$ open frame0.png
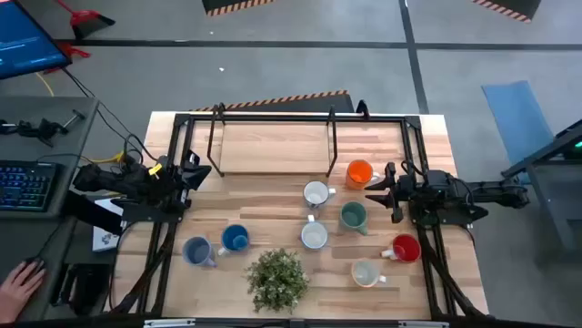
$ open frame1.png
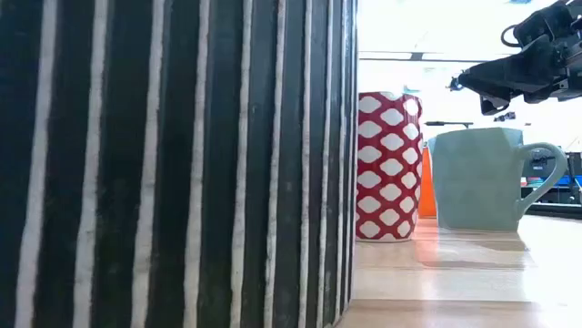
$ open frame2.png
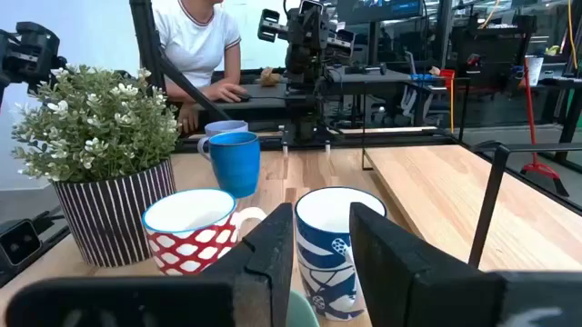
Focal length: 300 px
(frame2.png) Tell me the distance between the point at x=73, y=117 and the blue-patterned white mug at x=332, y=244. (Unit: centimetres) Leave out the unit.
28.5
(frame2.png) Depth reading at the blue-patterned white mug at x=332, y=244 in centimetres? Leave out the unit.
23.4
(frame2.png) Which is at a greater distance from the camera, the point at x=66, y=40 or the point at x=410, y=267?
point at x=66, y=40
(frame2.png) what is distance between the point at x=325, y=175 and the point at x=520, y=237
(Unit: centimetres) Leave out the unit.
35.0
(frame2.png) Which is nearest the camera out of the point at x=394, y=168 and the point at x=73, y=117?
point at x=73, y=117
